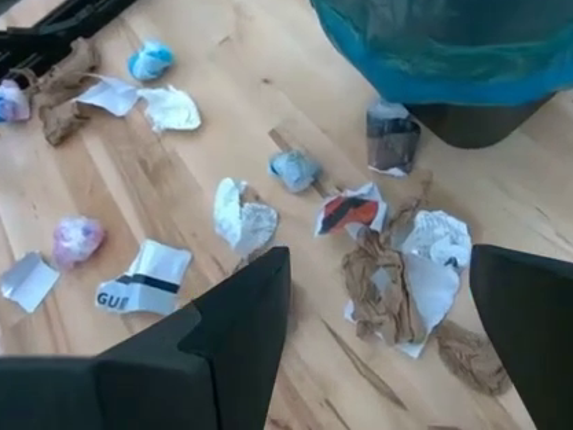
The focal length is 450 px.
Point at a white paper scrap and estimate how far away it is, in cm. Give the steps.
Pixel: (29, 279)
Edges: (11, 299), (46, 264)
Size in the image = √((46 - 11)² + (299 - 264)²) = 49 px
Physical size ≈ 5.2 cm
Distance from the camera = focal length × physical size / size in the image = 450 × 5.2 / 49 = 47.8 cm
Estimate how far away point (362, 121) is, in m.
0.45
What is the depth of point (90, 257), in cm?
47.5
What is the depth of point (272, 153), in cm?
46.7
